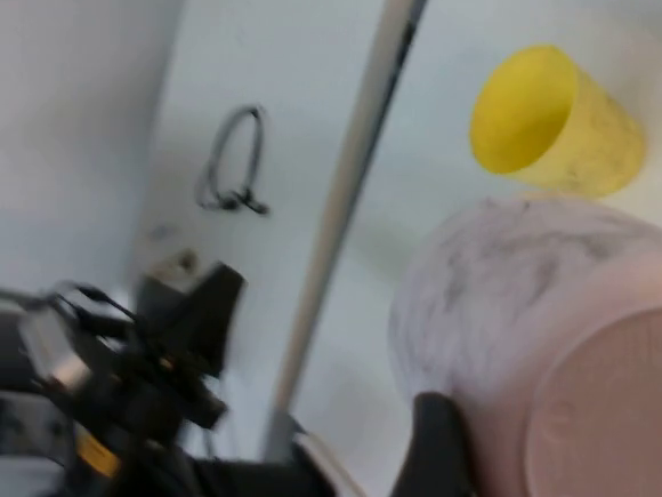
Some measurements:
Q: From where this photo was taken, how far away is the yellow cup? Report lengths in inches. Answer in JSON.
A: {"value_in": 17.4}
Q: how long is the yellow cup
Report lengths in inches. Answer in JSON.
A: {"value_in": 4.0}
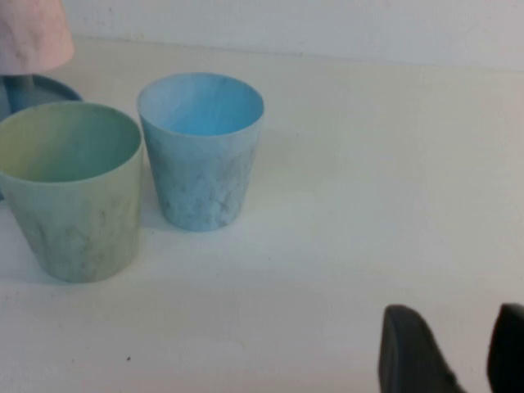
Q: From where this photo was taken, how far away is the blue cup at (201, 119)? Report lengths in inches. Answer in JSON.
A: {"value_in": 13.8}
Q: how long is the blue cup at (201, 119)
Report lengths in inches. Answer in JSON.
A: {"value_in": 4.2}
